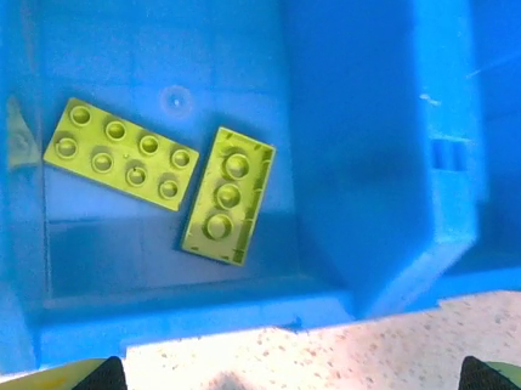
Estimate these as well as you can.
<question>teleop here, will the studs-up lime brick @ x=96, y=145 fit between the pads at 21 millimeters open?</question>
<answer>Nope</answer>
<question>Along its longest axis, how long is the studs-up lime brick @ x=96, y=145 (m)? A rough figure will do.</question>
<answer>It measures roughly 0.06 meters.</answer>
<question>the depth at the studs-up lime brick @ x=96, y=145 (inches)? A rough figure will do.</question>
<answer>The camera is 8 inches from the studs-up lime brick @ x=96, y=145.</answer>
